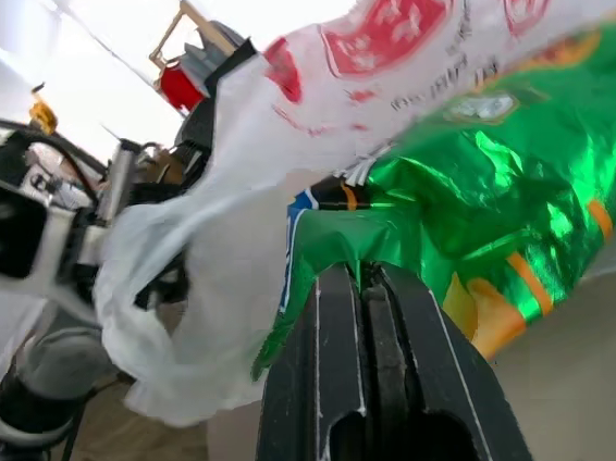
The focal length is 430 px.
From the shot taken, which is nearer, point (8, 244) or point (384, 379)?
point (384, 379)

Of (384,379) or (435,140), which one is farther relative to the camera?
(435,140)

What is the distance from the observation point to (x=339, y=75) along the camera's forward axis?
301 millimetres

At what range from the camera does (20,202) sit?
0.209 meters

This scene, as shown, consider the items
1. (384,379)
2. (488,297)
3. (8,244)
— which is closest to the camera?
(384,379)

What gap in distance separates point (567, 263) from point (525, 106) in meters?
0.049

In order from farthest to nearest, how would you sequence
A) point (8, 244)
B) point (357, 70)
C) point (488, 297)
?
point (357, 70)
point (8, 244)
point (488, 297)

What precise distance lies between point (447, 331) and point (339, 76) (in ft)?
0.862

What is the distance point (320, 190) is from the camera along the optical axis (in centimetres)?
13.1

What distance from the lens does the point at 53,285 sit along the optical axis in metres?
0.220

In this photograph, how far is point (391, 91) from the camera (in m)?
0.274

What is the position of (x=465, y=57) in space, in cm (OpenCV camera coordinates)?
(9.2, -10.2, 25.1)

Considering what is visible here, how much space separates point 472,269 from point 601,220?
0.039 meters

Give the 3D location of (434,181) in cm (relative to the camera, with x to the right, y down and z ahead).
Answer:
(3.5, -1.4, 11.8)

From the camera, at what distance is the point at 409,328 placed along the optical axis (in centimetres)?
6.7

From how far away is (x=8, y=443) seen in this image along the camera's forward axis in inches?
11.72

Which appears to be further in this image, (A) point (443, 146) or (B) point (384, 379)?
(A) point (443, 146)

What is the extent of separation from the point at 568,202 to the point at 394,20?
21.6 cm

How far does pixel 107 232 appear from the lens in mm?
209

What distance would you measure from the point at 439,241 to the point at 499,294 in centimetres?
2.2

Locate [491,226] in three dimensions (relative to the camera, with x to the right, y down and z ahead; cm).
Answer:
(5.0, -0.1, 11.6)

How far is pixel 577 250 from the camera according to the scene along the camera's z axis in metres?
0.117

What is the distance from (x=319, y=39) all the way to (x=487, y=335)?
0.266 m
